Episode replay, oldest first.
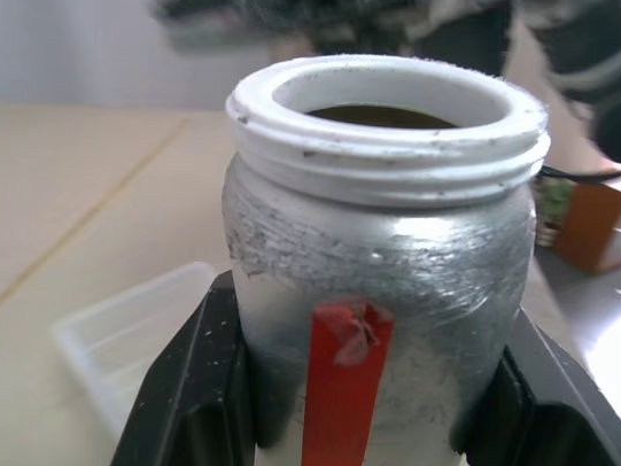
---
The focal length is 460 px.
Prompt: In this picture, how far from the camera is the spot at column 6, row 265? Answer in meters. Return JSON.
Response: {"estimate_m": 0.341}

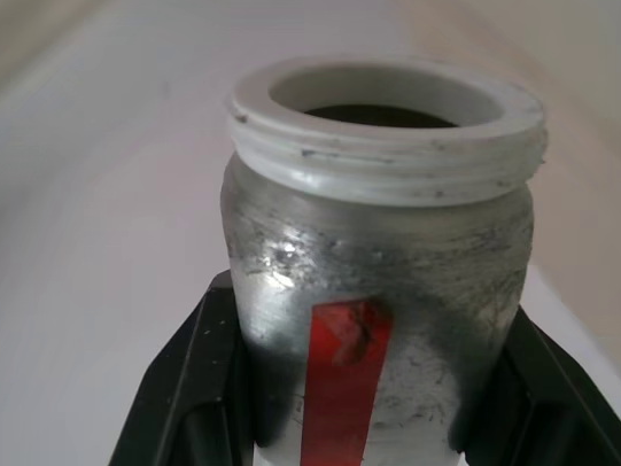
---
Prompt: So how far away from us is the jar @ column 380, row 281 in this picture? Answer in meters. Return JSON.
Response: {"estimate_m": 0.055}

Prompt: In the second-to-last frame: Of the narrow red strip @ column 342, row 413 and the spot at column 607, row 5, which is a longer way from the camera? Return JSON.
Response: {"estimate": "spot at column 607, row 5"}

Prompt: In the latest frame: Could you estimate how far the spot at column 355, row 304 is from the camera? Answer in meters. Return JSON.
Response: {"estimate_m": 0.056}

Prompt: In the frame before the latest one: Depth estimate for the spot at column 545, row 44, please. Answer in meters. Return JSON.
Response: {"estimate_m": 0.282}

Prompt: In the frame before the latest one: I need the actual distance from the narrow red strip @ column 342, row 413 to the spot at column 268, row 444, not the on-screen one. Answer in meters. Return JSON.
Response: {"estimate_m": 0.020}

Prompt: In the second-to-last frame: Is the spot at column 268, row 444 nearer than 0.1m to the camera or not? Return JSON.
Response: {"estimate": true}

